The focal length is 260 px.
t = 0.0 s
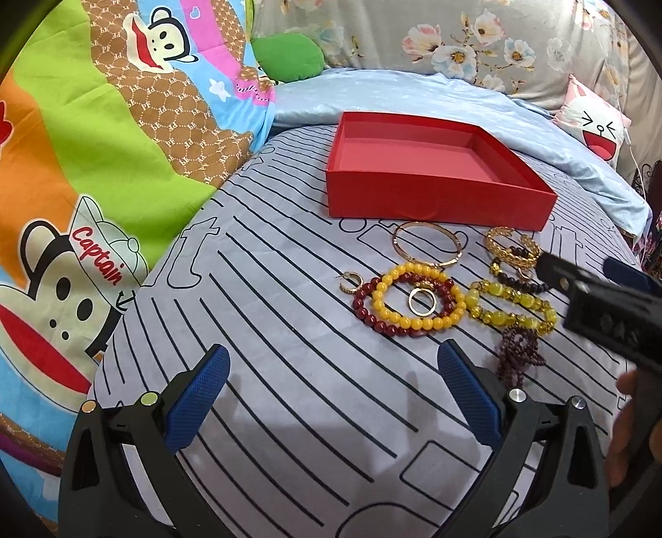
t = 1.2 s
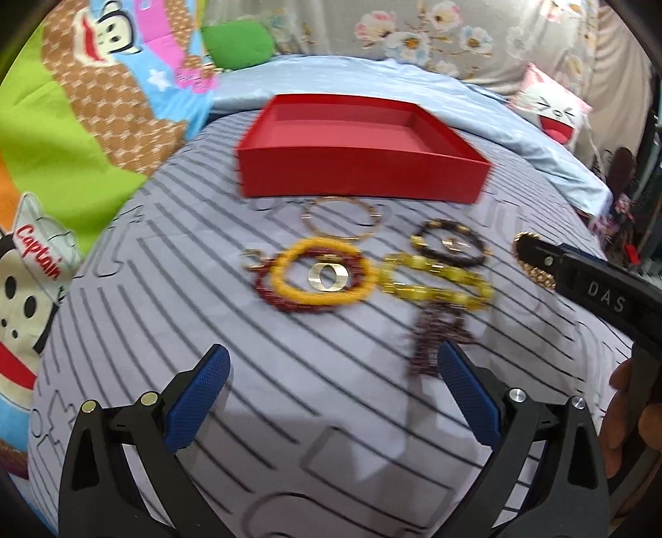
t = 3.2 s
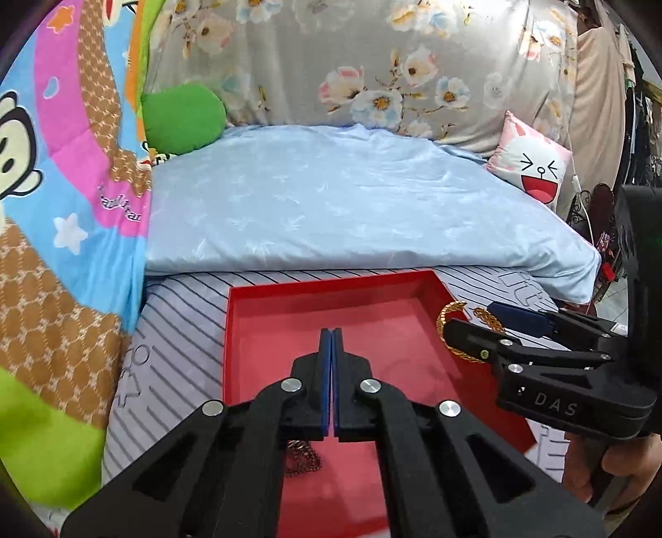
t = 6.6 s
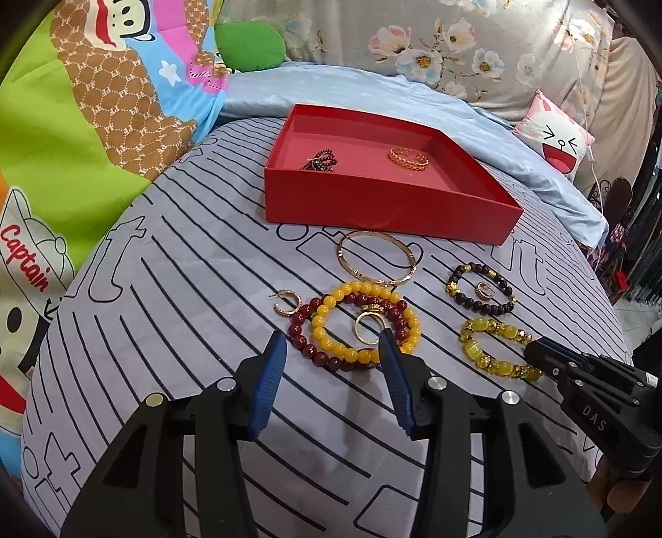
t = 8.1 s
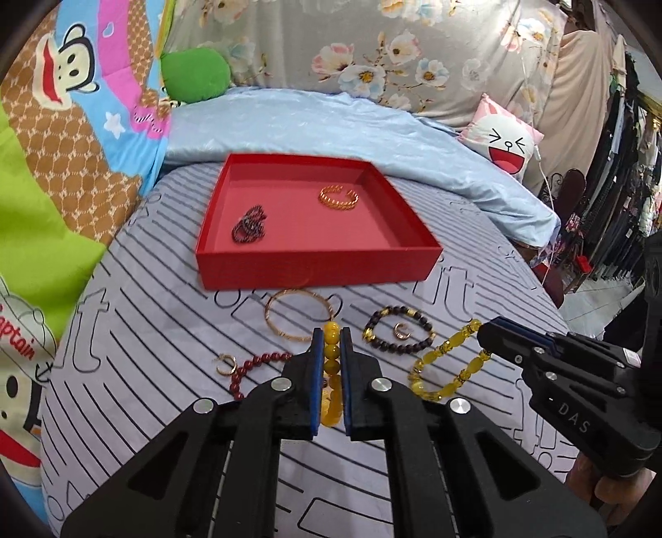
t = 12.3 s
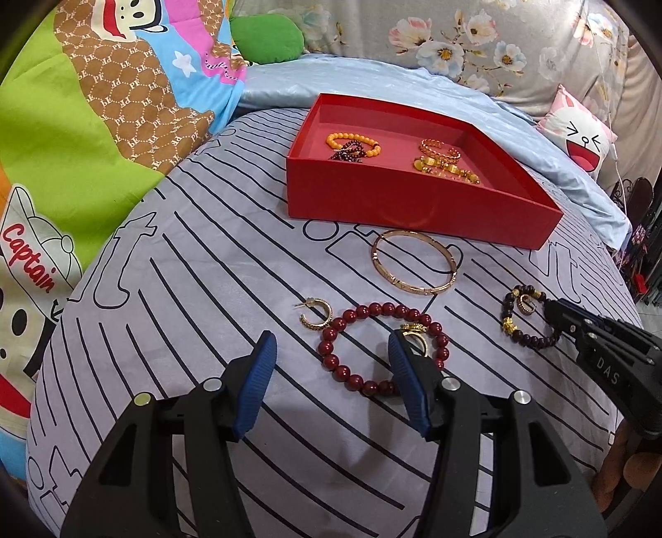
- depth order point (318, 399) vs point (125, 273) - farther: Point (125, 273)
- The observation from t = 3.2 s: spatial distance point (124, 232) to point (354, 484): 440 mm
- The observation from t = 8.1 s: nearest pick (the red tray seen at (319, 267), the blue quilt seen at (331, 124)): The red tray
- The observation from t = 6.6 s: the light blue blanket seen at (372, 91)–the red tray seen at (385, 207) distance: 594 mm
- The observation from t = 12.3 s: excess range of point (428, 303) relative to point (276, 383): 38 mm
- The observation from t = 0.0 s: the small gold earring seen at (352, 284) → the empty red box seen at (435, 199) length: 107 mm
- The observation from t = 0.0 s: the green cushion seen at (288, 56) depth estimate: 741 mm
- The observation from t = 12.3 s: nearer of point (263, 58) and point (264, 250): Point (264, 250)
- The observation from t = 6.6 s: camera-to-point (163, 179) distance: 229 mm
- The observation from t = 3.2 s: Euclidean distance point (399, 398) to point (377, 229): 336 mm
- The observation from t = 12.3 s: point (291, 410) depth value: 103 mm
